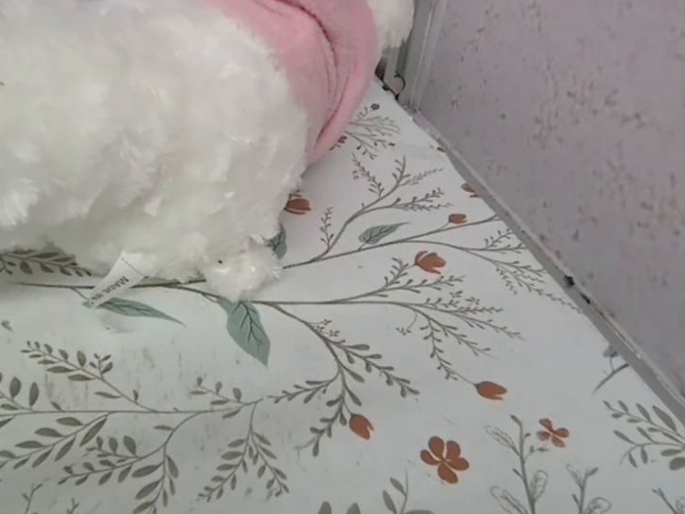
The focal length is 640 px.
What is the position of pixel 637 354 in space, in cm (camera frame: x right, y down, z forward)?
(16.1, 5.1, 36.0)

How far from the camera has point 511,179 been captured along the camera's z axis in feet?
1.46

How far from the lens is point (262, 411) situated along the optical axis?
229 mm

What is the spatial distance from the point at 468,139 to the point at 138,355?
1.050 ft

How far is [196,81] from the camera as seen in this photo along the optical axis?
0.21 metres

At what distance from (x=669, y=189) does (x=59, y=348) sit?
29.8 cm

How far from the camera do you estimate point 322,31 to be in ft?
0.82

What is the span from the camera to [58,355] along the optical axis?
233 millimetres

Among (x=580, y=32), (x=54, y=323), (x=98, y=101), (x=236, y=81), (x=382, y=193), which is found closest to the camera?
(x=98, y=101)

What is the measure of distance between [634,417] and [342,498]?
12.5 cm

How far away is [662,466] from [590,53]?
0.22 metres

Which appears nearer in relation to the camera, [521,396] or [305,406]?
[305,406]

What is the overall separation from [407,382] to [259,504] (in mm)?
77

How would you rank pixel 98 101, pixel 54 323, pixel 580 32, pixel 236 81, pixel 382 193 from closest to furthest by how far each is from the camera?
pixel 98 101 → pixel 236 81 → pixel 54 323 → pixel 382 193 → pixel 580 32

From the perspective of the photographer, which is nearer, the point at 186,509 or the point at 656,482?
the point at 186,509

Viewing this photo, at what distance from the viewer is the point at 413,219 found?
0.34 metres

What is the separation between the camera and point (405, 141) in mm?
398

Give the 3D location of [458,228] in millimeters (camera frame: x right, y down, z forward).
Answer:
(59, -13, 336)

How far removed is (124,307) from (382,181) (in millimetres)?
162

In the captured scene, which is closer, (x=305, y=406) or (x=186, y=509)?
(x=186, y=509)

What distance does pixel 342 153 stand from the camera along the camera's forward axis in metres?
0.38

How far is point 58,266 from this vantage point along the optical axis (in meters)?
0.27

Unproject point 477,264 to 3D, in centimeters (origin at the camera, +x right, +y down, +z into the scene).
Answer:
(6.4, 0.4, 31.6)
